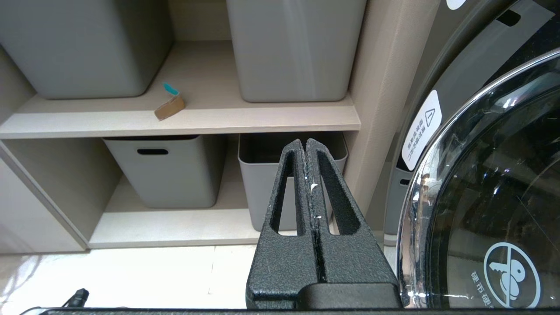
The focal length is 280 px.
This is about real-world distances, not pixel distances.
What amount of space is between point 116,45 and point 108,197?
1.757 feet

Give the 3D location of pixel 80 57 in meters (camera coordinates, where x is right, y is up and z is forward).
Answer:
(-0.388, 0.198, 0.546)

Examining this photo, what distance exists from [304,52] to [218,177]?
519 millimetres

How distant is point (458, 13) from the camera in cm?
26.3

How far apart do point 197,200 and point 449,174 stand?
27.97 inches

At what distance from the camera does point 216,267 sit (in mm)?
783

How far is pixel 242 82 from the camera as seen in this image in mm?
569

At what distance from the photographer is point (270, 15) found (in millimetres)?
472

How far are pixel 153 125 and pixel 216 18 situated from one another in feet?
1.330

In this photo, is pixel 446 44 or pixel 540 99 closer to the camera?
pixel 540 99

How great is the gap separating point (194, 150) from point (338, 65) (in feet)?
1.320

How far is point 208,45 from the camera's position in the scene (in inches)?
31.48

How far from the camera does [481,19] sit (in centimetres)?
24.3

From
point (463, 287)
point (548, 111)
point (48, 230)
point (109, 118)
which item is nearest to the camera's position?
point (548, 111)

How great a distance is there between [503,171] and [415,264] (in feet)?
0.541

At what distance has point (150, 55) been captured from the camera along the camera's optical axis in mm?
646

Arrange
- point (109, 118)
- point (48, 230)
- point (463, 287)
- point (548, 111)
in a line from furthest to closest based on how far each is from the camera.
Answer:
1. point (48, 230)
2. point (109, 118)
3. point (463, 287)
4. point (548, 111)

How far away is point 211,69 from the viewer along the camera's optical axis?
70.3 centimetres

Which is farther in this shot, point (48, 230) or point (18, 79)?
point (48, 230)

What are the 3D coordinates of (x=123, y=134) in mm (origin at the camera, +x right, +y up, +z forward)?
(-310, 48, 557)

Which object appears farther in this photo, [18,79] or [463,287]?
[18,79]

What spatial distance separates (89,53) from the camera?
0.541 metres

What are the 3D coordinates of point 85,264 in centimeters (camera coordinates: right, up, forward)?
(-55.0, -30.4, 79.0)
